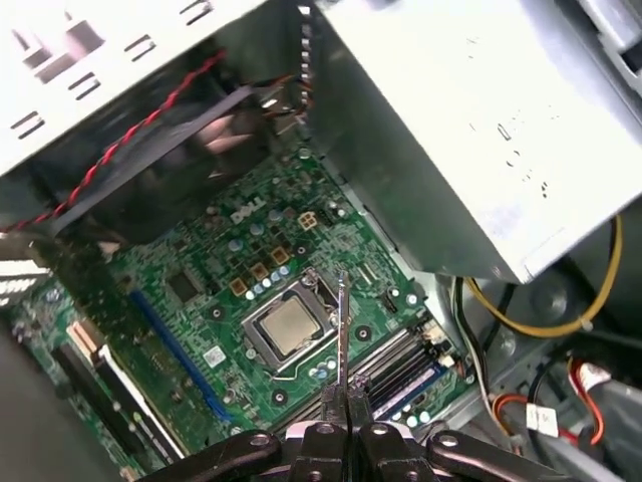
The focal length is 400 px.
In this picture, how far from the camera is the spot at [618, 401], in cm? 23.2
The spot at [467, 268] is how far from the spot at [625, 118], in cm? 8.7
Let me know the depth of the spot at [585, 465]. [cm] 19.1
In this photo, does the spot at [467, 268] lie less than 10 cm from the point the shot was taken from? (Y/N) N
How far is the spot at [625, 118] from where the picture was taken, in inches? 6.1
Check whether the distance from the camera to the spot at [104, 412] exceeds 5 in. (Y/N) Y
